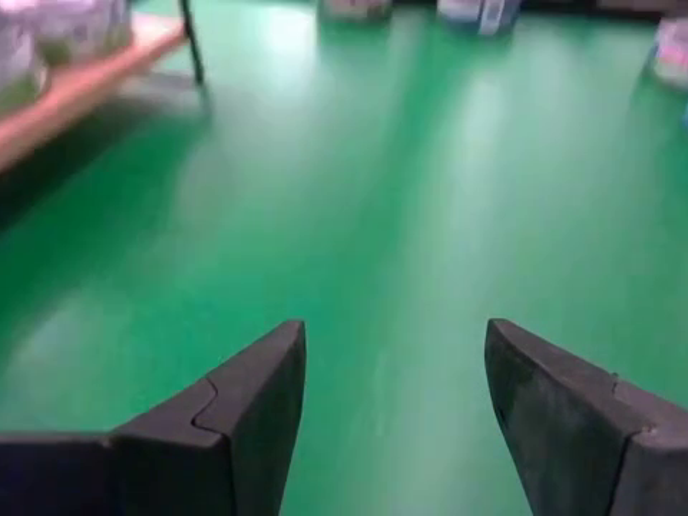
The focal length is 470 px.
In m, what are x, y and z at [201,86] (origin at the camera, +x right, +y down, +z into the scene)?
(-0.113, -0.136, 0.372)

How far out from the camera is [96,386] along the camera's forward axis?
18.2 centimetres

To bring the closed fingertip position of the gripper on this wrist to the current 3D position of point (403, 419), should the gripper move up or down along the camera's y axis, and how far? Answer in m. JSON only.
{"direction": "down", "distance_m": 0.039}

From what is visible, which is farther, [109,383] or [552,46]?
[552,46]

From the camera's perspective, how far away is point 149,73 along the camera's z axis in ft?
1.279

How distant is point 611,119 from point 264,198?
0.252 metres

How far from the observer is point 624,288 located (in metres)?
0.211

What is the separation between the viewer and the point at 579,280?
215 millimetres

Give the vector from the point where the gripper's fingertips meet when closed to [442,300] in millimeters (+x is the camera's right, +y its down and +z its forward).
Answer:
(31, -1, 101)

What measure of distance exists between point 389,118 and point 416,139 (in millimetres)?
34

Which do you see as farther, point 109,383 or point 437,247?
point 437,247

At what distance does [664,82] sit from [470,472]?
1.215 ft

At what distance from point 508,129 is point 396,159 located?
0.088 meters

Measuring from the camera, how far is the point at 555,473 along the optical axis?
75 mm

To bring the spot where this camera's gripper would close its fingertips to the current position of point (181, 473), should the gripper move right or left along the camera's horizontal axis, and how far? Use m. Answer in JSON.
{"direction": "left", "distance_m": 0.030}

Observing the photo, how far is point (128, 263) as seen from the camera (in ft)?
0.757

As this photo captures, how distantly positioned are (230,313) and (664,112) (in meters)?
0.337

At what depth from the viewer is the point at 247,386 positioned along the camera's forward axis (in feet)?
0.235

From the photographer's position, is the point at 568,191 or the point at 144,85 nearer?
the point at 568,191

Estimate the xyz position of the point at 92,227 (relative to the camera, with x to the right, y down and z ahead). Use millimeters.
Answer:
(-134, -16, 250)

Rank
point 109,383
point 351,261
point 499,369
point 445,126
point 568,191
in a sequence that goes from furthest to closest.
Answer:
point 445,126
point 568,191
point 351,261
point 109,383
point 499,369

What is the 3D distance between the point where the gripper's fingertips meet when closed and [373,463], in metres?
0.070

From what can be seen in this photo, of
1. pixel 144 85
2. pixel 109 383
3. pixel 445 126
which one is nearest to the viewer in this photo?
pixel 109 383

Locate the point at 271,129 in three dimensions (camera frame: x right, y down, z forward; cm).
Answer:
(-4.9, -8.8, 32.1)

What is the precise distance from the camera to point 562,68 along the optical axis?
38.9 centimetres

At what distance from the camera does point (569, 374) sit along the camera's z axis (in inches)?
2.91

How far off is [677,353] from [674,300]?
0.102 ft
